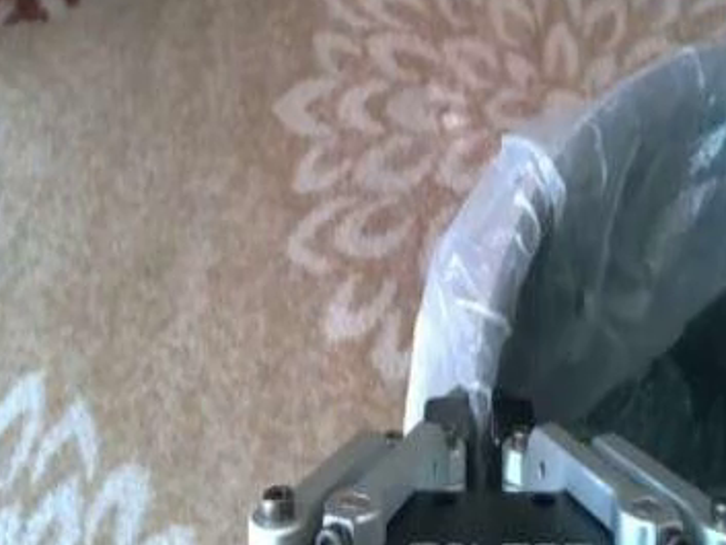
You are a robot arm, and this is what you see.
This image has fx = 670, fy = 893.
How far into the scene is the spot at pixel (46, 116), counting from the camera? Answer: 59.5 cm
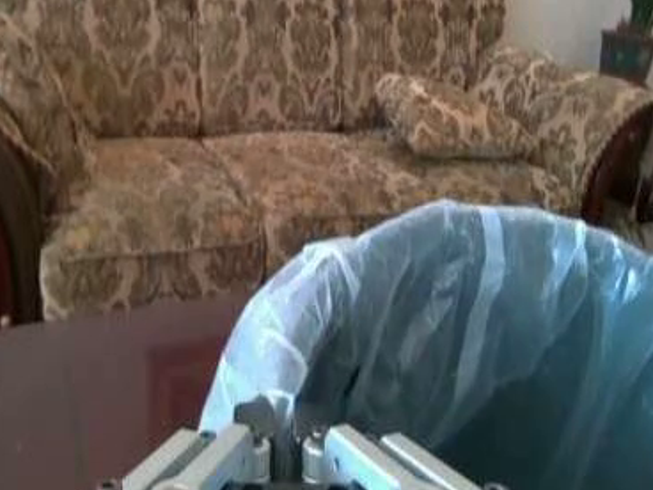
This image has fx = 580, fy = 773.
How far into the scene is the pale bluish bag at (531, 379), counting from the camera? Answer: 28.0 cm
